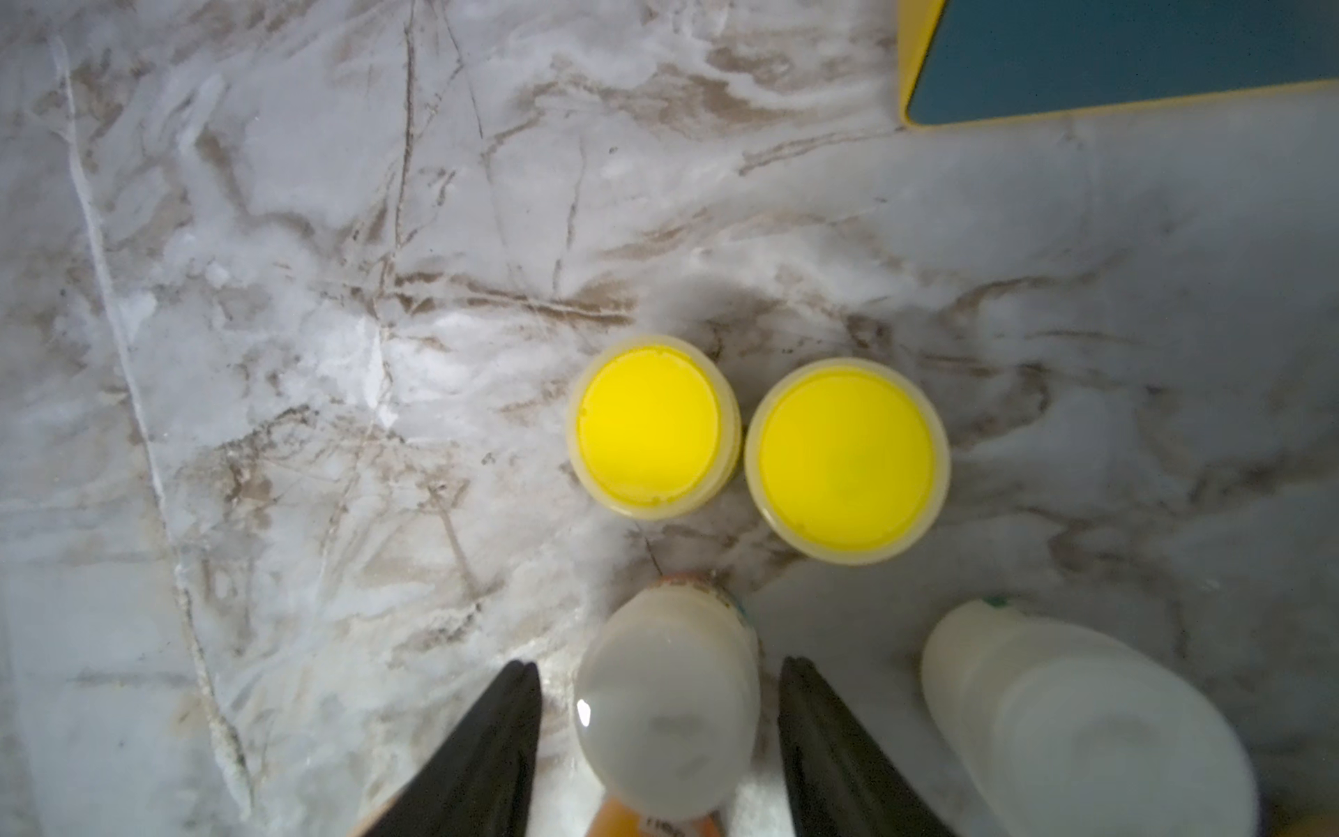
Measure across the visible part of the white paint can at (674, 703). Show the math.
Actual size ≈ 3.4 cm
Opposite edges: (576, 703), (761, 703)
Size in pixels = 761 - 576 = 185 px
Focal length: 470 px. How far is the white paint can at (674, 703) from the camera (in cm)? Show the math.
Distance = focal length × actual size / size in pixels = 470 × 3.4 / 185 = 8.6 cm
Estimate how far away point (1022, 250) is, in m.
0.11
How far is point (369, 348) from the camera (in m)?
0.15
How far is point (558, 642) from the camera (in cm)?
12.4
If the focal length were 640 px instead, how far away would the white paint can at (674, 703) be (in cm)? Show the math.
Distance = focal length × actual size / size in pixels = 640 × 3.4 / 185 = 11.8 cm
